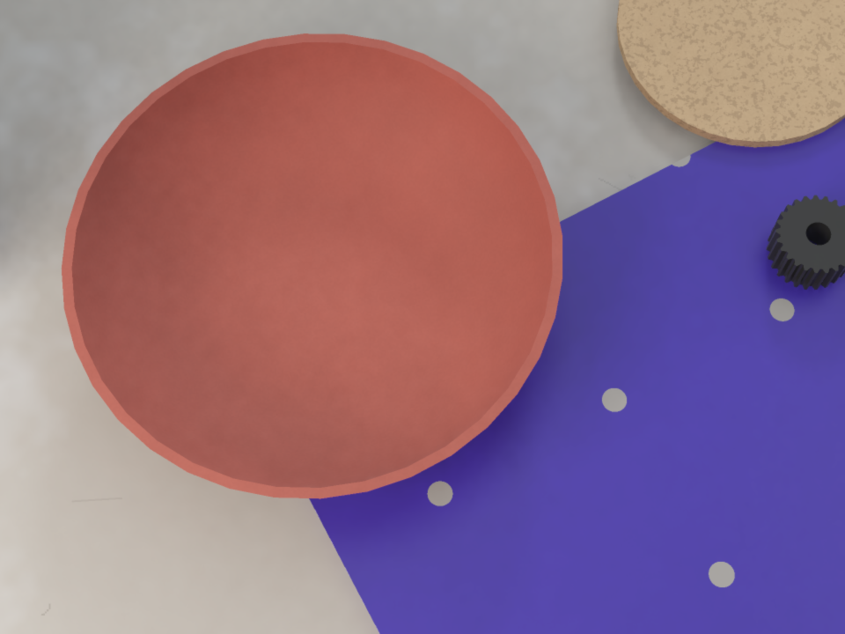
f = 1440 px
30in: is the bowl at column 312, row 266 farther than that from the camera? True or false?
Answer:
false
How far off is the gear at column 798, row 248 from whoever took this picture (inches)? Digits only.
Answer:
17.1
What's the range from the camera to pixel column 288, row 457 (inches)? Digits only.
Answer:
16.4
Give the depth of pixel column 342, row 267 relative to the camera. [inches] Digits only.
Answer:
17.6
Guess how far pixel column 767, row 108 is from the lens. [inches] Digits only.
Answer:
18.2
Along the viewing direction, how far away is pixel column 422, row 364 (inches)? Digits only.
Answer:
17.1
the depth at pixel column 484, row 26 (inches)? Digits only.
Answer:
19.0
